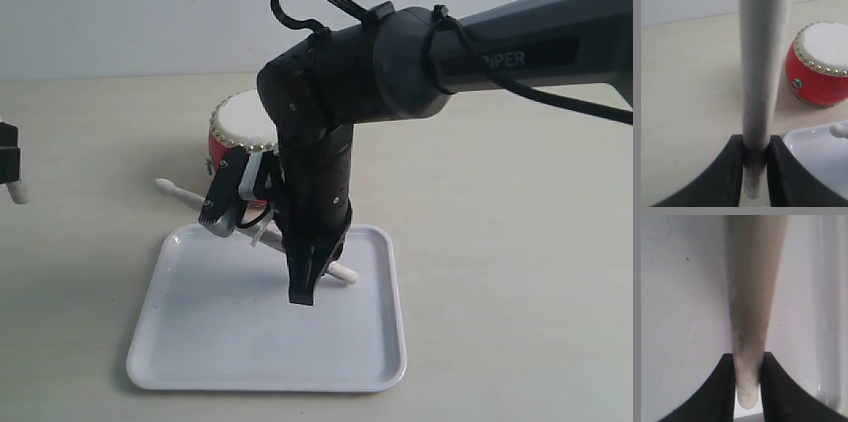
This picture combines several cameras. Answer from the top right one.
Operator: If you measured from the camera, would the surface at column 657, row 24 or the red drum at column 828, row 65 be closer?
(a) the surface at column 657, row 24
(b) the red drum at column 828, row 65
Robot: (b)
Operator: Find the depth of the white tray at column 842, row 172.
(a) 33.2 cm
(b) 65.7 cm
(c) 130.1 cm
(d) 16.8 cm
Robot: (a)
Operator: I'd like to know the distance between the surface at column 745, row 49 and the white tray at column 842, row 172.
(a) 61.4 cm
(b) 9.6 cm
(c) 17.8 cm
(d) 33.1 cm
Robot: (d)
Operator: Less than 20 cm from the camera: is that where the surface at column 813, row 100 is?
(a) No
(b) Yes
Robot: (a)
